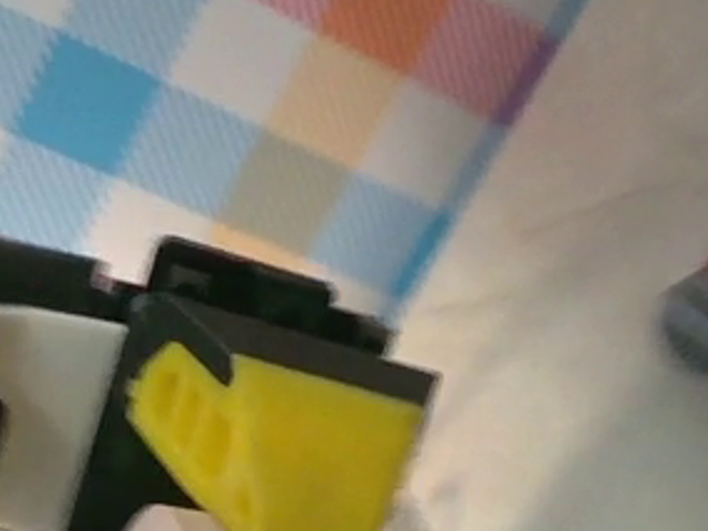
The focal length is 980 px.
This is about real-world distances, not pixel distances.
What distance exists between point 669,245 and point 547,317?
0.102 meters

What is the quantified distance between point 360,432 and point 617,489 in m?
0.416

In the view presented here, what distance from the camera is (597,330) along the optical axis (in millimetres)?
603

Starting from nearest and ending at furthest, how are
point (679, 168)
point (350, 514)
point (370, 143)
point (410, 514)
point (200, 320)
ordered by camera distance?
point (350, 514) < point (200, 320) < point (679, 168) < point (410, 514) < point (370, 143)

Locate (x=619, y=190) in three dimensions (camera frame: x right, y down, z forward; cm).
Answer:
(16.8, -4.8, 63.1)

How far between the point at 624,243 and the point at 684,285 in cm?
12.5

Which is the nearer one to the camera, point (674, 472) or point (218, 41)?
point (674, 472)

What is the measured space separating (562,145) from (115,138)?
0.337 metres

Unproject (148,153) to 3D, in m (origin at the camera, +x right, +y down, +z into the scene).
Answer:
(-0.163, -0.089, 0.763)

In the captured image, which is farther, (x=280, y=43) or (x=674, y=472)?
(x=280, y=43)

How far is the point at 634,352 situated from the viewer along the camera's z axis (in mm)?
569

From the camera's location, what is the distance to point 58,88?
2.372 ft

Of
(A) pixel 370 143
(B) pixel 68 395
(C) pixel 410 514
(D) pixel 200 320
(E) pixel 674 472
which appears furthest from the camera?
(A) pixel 370 143

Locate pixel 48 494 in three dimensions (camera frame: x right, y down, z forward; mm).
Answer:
(-71, 53, 228)

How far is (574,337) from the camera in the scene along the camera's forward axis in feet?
2.029

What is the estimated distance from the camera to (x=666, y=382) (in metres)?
0.540

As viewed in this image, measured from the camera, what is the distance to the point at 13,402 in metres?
0.221

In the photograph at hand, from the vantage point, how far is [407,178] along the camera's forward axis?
2.728 ft

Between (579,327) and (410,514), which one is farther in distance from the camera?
(410,514)

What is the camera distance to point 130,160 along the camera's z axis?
761 mm

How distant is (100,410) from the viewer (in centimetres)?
23.0

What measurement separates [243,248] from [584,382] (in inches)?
13.00

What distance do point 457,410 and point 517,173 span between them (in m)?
0.182
